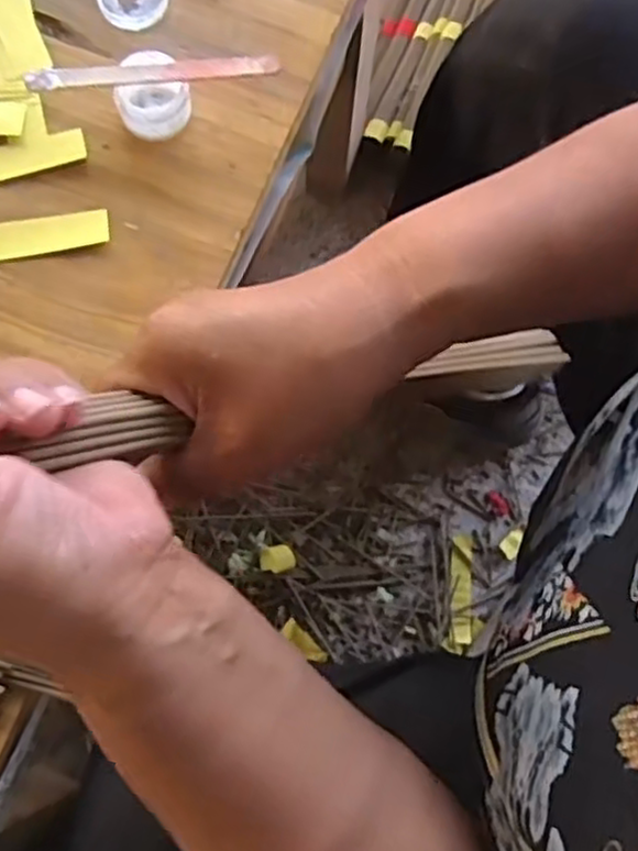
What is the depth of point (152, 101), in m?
0.380
